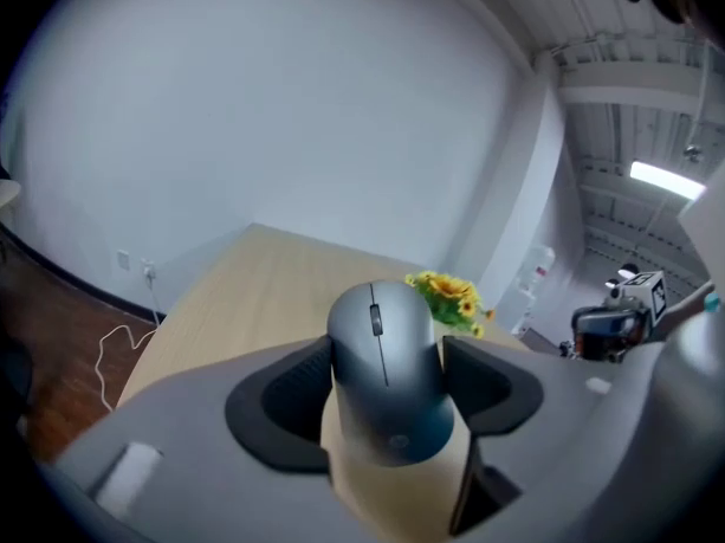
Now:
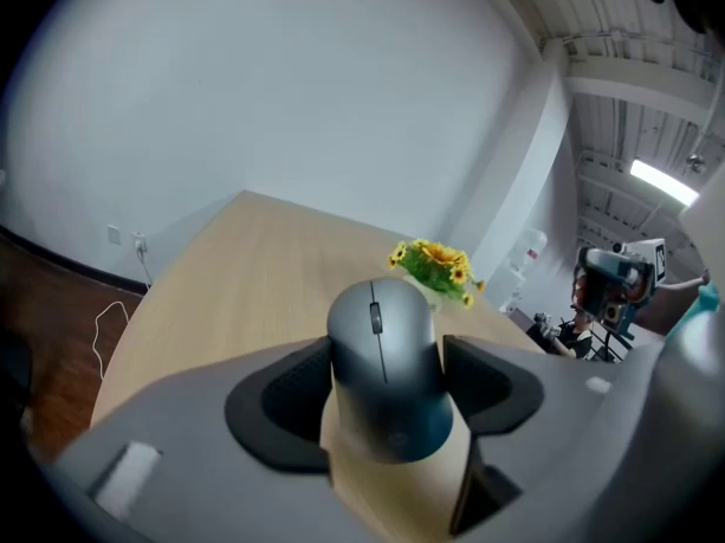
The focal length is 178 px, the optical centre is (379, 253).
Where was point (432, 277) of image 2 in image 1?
[440, 310]
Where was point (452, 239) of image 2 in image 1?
[458, 266]
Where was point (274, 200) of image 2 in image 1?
[283, 232]
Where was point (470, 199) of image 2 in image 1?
[474, 222]
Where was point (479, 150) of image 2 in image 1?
[480, 174]
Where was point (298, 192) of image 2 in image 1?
[306, 223]
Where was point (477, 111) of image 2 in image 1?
[475, 137]
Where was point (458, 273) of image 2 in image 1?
[466, 306]
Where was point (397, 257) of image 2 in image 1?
hidden
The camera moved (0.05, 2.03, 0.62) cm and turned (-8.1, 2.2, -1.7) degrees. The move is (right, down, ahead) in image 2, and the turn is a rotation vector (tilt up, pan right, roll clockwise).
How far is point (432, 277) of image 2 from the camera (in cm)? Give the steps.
Match in image 1: (440, 310)
Lens distortion: small
Corrected for the turn = (440, 310) rotated by (8.1, -2.2, 1.7) degrees = (429, 284)
Disparity in y = 284 − 277 = 7 px, too small to triangulate
Estimated depth ≈ 38.0 cm
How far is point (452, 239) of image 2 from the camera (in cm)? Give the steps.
Match in image 1: (458, 266)
Lens distortion: small
Corrected for the turn = (458, 266) rotated by (8.1, -2.2, 1.7) degrees = (450, 243)
Disparity in y = 243 − 239 = 4 px, too small to triangulate
Estimated depth ≈ 129.5 cm
